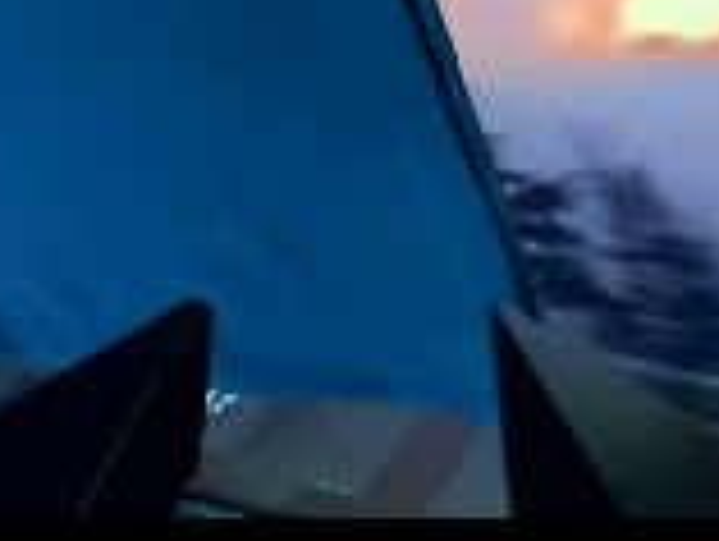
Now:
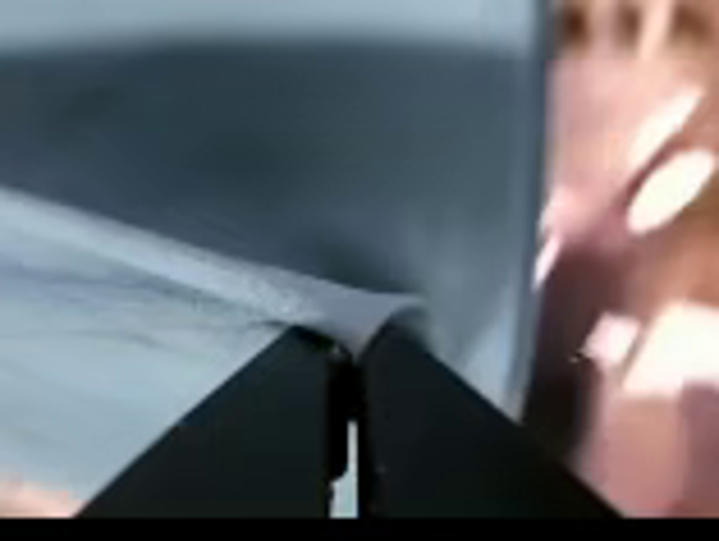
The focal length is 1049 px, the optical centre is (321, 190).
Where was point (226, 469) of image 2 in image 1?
on the gripper
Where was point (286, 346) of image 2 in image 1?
on the gripper
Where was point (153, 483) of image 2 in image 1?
on the gripper
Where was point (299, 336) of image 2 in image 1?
on the gripper
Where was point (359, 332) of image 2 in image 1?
moved
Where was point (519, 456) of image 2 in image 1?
on the gripper
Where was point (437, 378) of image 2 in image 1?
on the gripper
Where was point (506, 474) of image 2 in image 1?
on the gripper
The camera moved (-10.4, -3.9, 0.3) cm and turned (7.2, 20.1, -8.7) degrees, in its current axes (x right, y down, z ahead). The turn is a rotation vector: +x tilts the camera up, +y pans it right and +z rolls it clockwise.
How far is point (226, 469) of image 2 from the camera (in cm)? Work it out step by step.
In image 1: it moves with the camera, so can't triangulate
Depth by eye: about 12.8 cm
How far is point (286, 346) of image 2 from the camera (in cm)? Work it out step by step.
In image 1: it moves with the camera, so can't triangulate
Depth by eye: about 17.1 cm
